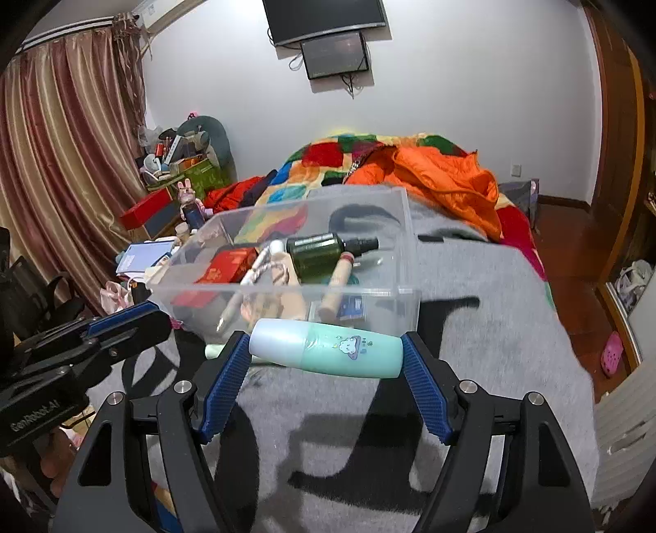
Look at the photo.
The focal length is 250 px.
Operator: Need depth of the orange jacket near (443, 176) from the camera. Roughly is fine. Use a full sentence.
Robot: From where the picture was taken, the orange jacket near (443, 176) is about 45 centimetres away.
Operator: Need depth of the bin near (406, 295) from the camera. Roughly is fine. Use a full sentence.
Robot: From where the picture was taken, the bin near (406, 295) is about 14 centimetres away.
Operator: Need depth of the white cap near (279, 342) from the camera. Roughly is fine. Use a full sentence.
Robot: From where the picture was taken, the white cap near (279, 342) is about 11 centimetres away.
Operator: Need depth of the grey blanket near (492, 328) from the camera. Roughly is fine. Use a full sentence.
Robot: From where the picture was taken, the grey blanket near (492, 328) is about 18 centimetres away.
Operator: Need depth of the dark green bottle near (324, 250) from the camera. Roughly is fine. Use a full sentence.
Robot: From where the picture was taken, the dark green bottle near (324, 250) is about 26 centimetres away.
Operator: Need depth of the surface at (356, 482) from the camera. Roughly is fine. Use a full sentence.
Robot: From where the picture was taken, the surface at (356, 482) is about 11 centimetres away.
